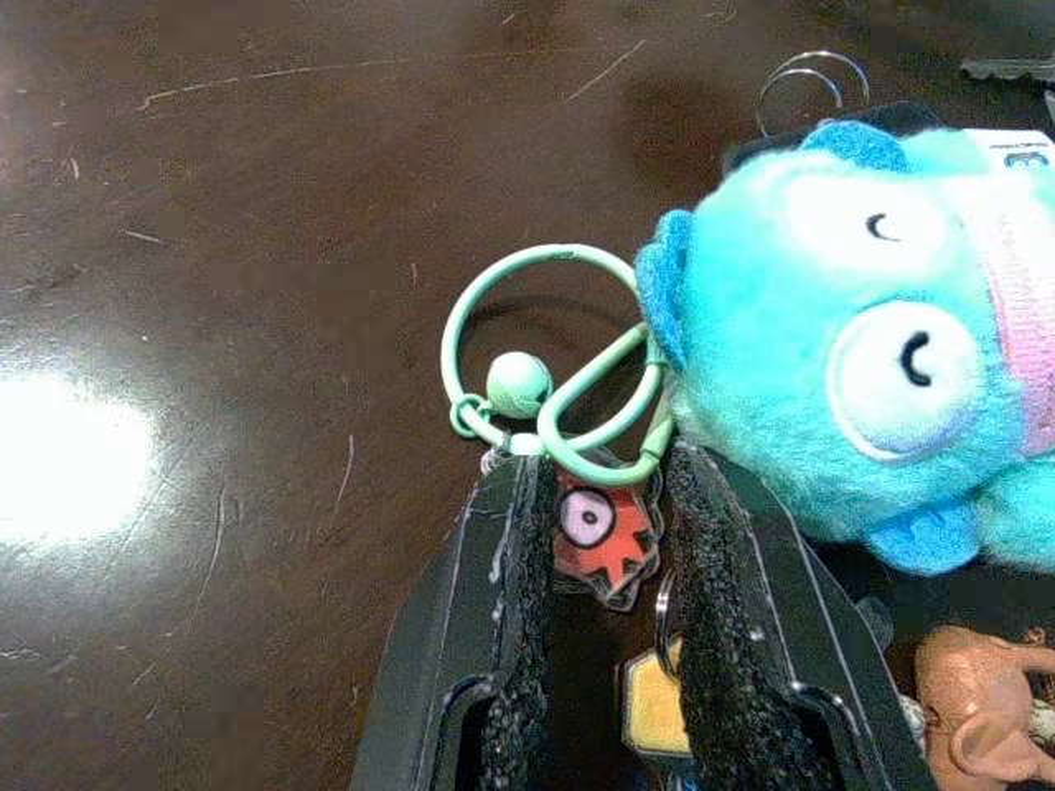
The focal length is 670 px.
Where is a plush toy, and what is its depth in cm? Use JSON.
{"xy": [851, 305], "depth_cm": 10.1}
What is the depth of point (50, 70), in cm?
15.3
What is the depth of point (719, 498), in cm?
9.2
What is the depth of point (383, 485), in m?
0.121
